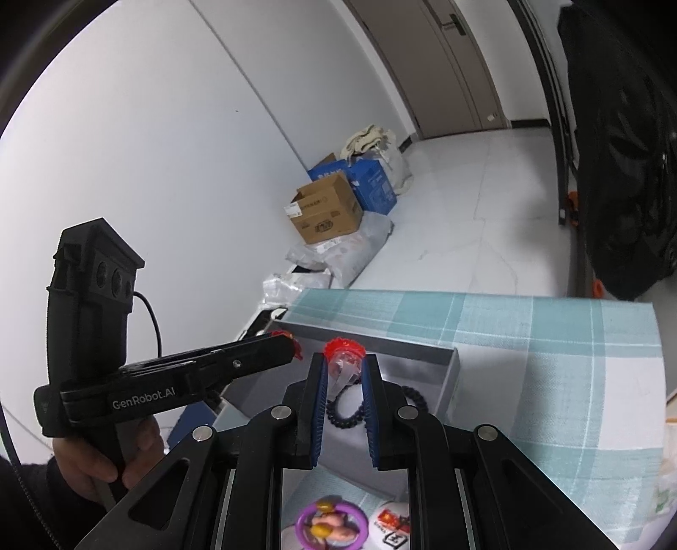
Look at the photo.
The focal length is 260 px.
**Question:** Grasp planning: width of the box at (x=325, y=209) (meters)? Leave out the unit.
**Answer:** 0.289

